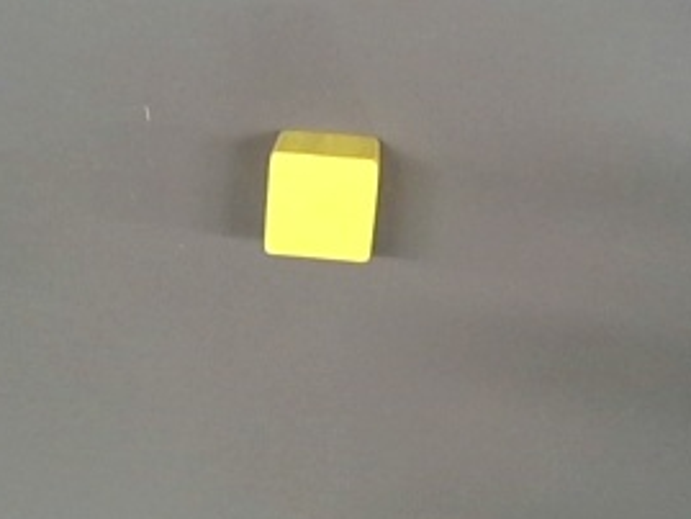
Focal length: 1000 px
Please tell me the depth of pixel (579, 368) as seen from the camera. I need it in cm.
53.2 centimeters
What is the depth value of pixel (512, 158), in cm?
49.5 centimeters
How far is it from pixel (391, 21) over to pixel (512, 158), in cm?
9.1 centimeters
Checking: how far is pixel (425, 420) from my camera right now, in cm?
54.6 centimeters
